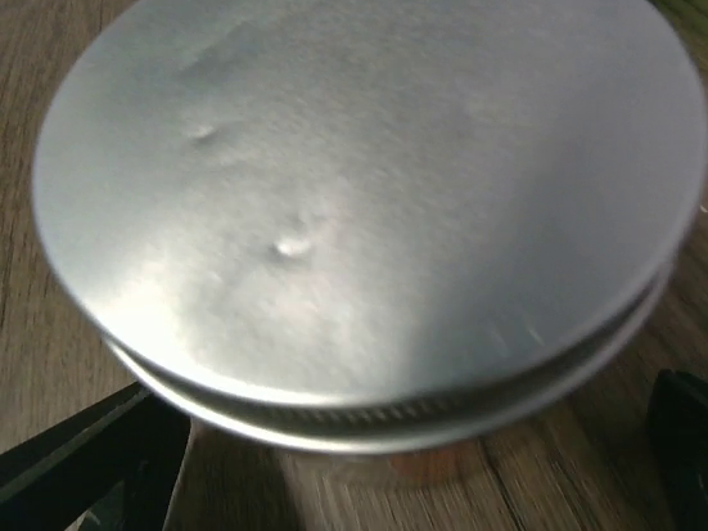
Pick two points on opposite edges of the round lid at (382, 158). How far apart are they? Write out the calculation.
Real size ≈ 7.6 cm
Edge pixels: (38, 223), (703, 98)
Size in pixels = √((703 − 38)² + (223 − 98)²) = 677 px
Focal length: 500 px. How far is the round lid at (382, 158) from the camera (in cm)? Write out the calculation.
Distance = focal length × real size ÷ size in pixels = 500 × 7.6 ÷ 677 = 5.6 cm
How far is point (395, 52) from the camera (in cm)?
6.6
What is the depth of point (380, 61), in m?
0.065
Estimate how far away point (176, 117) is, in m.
0.061
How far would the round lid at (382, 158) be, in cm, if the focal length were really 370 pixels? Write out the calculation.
Distance = focal length × real size ÷ size in pixels = 370 × 7.6 ÷ 677 = 4.2 cm
